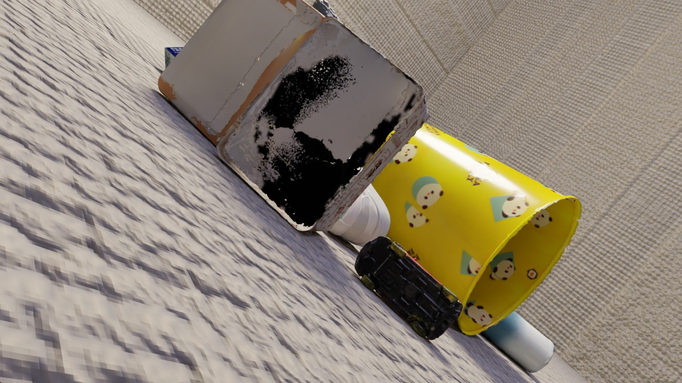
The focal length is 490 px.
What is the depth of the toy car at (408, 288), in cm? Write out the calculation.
Endpoints: (362, 247), (450, 326)
True size ≈ 11.0 cm
Size in the image = √((450 − 362)² + (326 − 247)²) = 118 px
Distance = focal length × true size ÷ size in the image = 490 × 11.0 ÷ 118 = 45.7 cm
